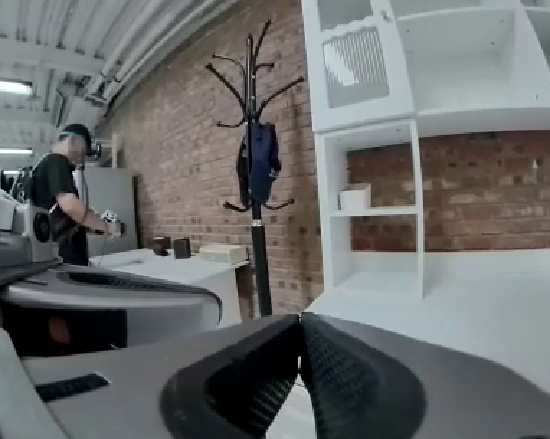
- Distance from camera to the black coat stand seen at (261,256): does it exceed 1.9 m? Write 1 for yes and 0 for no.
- 0
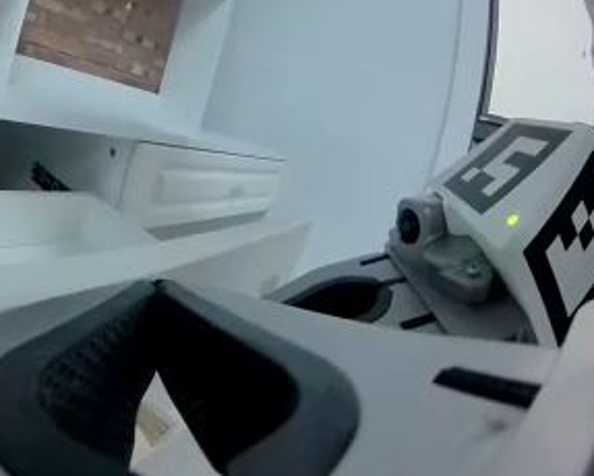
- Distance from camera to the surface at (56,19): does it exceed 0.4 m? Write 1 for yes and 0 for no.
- 1
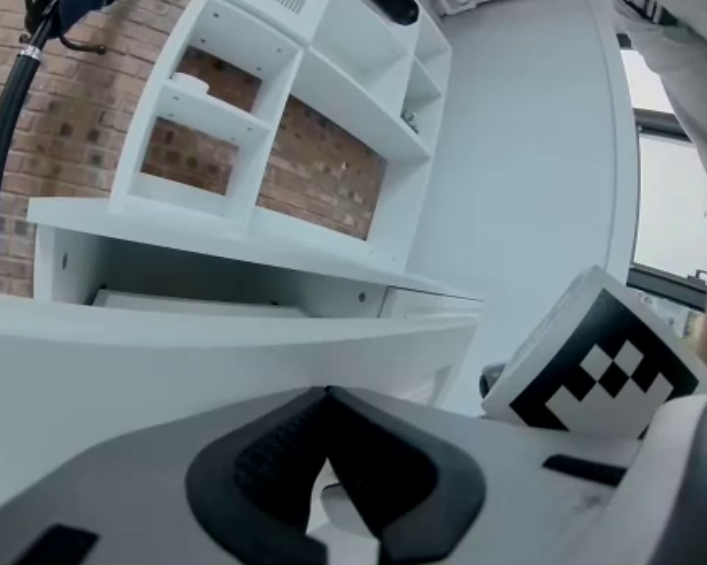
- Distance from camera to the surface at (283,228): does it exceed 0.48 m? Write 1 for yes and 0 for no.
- 1
